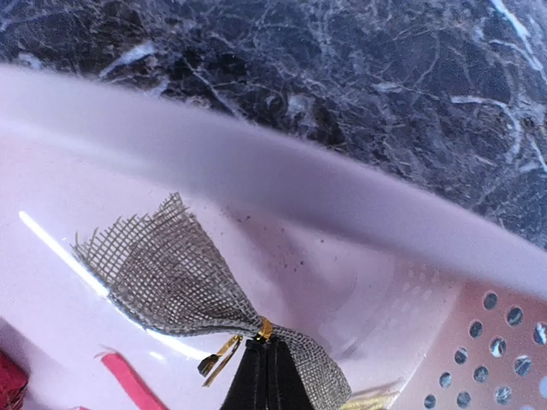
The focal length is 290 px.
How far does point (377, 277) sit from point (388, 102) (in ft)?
0.234

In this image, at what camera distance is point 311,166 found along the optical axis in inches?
4.09

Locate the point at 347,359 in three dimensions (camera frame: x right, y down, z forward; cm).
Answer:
(3.8, 7.2, 12.1)

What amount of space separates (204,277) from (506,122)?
0.519 feet

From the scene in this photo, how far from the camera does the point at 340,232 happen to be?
10.9cm

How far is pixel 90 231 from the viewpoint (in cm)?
9.9

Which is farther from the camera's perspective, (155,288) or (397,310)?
(397,310)

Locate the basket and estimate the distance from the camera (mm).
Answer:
[282, 166], 103 mm

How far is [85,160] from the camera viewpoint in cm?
9.4

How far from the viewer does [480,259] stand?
120 millimetres

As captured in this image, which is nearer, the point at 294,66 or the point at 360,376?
the point at 294,66

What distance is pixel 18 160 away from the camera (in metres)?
0.091

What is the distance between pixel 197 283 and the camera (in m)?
0.096

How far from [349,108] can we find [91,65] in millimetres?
100

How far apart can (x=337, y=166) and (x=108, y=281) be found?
97mm

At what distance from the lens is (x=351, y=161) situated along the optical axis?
0.105m

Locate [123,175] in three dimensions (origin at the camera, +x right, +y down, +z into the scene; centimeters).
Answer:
(-5.1, -1.1, 9.7)

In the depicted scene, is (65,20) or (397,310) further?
(397,310)
